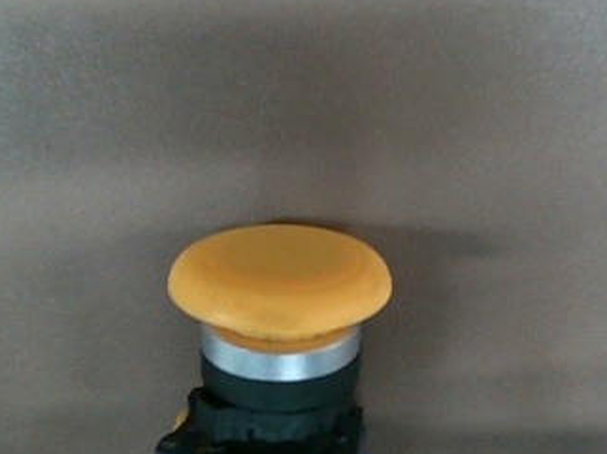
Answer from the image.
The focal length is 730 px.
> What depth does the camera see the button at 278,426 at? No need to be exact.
13cm.
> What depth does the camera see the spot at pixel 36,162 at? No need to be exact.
15cm.
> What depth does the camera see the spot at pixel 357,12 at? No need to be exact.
13cm.
